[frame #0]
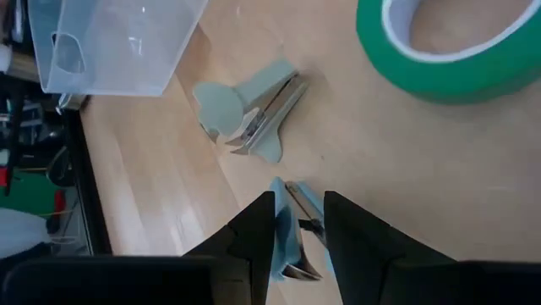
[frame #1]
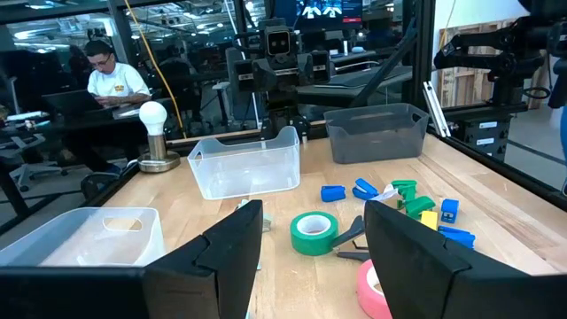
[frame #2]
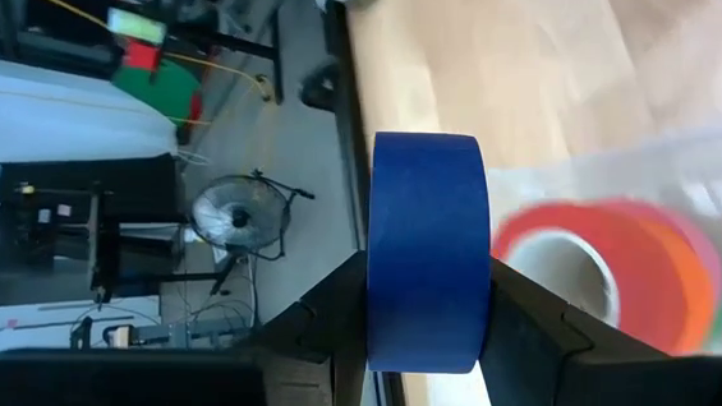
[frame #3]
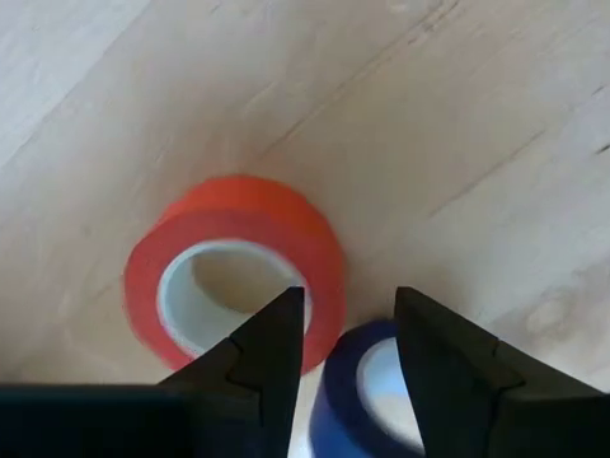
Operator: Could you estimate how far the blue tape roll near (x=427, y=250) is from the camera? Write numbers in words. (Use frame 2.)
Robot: eight centimetres
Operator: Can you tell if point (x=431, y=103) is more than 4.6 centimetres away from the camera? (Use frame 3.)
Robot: yep
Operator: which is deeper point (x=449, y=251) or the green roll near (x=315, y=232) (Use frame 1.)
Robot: the green roll near (x=315, y=232)
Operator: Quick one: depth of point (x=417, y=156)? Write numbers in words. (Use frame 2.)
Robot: nine centimetres
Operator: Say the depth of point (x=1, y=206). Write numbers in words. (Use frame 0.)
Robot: three hundred thirty-nine centimetres
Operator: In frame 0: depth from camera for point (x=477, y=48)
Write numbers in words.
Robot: eight centimetres
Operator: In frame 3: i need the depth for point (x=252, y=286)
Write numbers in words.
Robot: thirteen centimetres
